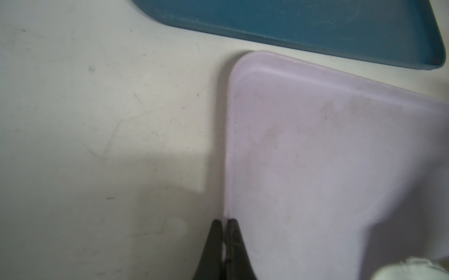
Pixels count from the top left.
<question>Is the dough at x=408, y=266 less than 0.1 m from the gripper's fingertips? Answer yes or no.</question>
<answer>no</answer>
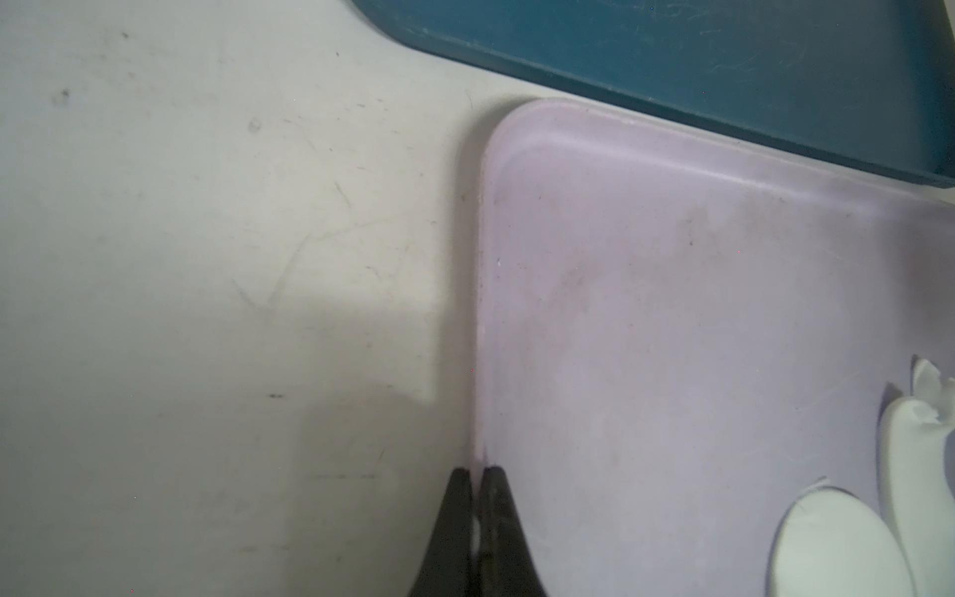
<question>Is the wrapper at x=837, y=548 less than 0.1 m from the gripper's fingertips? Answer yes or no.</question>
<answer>no</answer>
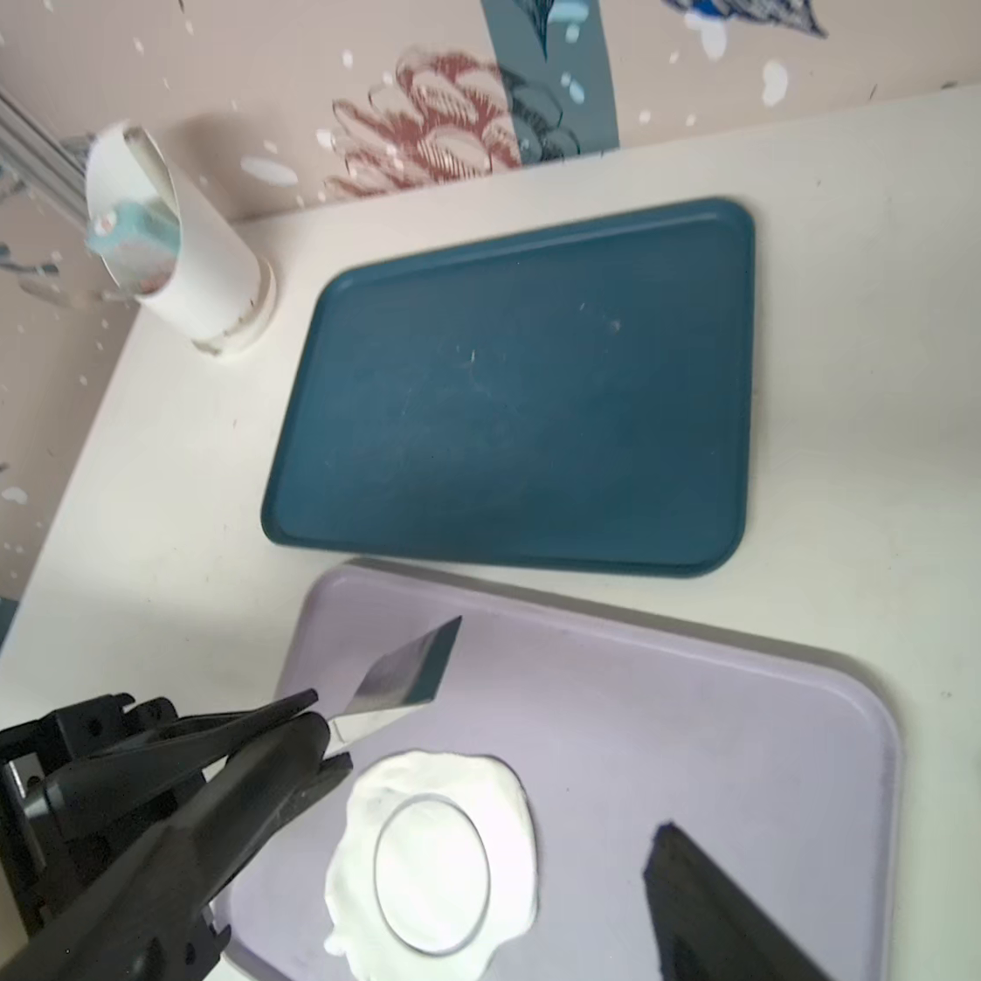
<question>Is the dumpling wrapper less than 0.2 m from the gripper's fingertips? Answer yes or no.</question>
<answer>no</answer>
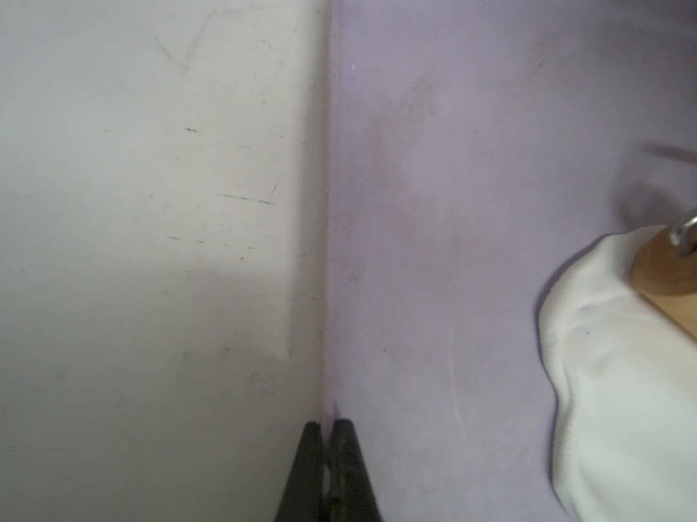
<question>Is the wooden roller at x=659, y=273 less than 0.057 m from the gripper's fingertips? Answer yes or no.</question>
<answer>no</answer>
